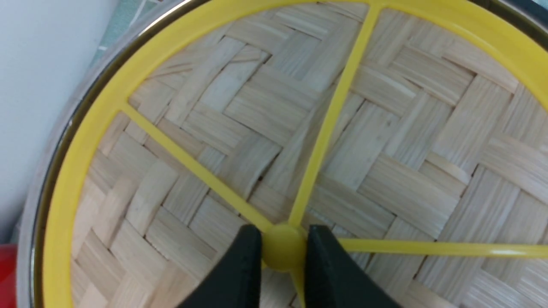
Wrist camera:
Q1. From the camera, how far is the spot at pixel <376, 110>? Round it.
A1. 13 cm.

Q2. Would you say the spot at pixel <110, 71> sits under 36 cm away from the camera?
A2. Yes.

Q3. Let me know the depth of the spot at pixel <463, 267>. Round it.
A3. 11 cm.

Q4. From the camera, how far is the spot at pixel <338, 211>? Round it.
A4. 12 cm.

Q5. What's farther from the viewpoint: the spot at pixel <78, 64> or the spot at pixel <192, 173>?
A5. The spot at pixel <78, 64>.

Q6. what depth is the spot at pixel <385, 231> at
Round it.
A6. 12 cm.

